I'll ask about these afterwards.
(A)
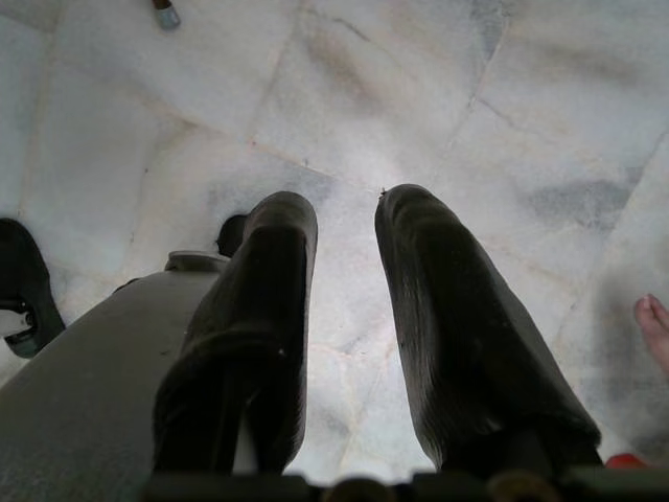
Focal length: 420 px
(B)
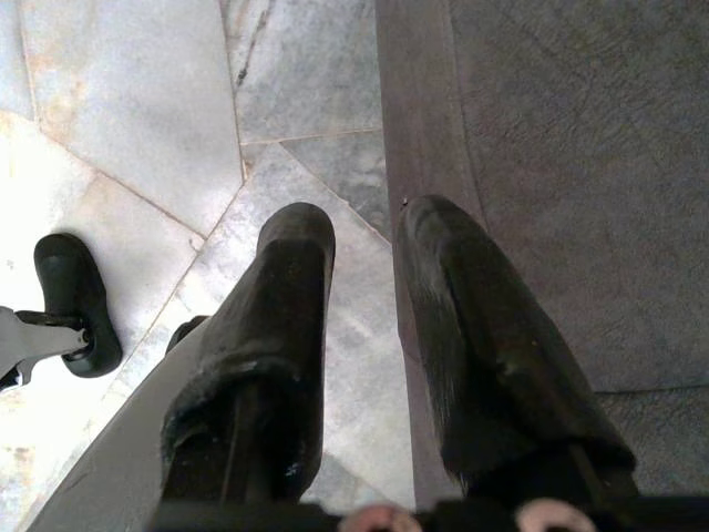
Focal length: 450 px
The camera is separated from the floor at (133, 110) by 56.9 centimeters.
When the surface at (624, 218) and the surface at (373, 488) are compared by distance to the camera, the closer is the surface at (624, 218).
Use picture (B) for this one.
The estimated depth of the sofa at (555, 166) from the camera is 19.2 centimeters.
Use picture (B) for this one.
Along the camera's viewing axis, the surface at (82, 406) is 62.3 centimeters out.
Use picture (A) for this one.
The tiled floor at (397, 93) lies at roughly 61.0 centimeters from the camera.
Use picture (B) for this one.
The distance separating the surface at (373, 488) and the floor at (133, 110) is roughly 61.2 centimeters.
